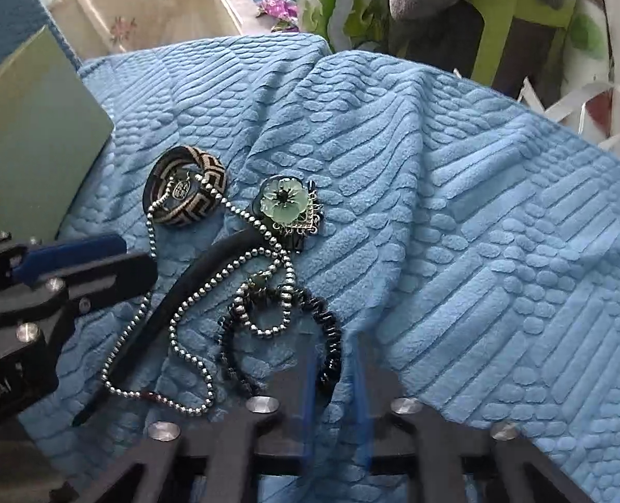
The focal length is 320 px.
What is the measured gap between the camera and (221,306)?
0.445 feet

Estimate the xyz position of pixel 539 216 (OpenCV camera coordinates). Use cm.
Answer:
(12.6, -2.1, 14.3)

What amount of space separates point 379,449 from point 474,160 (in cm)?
15.4

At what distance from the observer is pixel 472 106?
0.18 metres

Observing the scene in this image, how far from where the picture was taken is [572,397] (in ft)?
0.34

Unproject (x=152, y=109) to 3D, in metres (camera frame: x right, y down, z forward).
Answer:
(-0.124, -0.111, 0.210)

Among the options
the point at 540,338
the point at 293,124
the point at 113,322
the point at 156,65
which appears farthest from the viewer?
the point at 156,65

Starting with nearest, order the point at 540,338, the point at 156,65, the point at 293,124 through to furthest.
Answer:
the point at 540,338, the point at 293,124, the point at 156,65

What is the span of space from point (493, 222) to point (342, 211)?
0.08 meters

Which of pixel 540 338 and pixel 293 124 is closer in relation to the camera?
pixel 540 338

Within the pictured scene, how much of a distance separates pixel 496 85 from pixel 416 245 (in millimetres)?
470

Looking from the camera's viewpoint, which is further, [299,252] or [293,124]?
[293,124]

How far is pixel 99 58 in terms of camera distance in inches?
11.58

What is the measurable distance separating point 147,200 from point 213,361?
0.303 ft

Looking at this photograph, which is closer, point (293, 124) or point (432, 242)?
point (432, 242)

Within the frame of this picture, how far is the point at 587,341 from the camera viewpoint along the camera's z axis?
113 millimetres

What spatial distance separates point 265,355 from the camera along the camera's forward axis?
126 millimetres

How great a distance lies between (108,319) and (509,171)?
0.767ft

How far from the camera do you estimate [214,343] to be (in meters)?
0.13

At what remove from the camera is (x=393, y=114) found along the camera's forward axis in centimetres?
17.0

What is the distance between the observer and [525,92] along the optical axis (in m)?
0.36

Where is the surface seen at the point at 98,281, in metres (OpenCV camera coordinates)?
(-0.077, 0.010, 0.097)

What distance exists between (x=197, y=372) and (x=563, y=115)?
50.9cm
